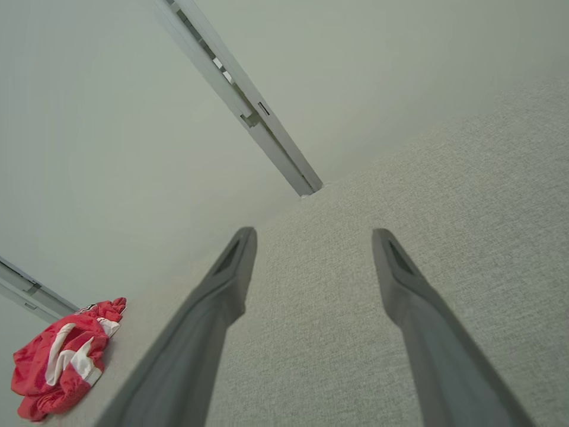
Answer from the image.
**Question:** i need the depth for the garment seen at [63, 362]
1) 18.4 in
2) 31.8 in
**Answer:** 1

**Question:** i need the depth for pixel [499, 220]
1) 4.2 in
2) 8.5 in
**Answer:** 2

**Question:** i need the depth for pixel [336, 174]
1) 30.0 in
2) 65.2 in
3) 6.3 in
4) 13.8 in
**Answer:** 1

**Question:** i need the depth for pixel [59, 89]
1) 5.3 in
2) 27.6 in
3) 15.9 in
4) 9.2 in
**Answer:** 2

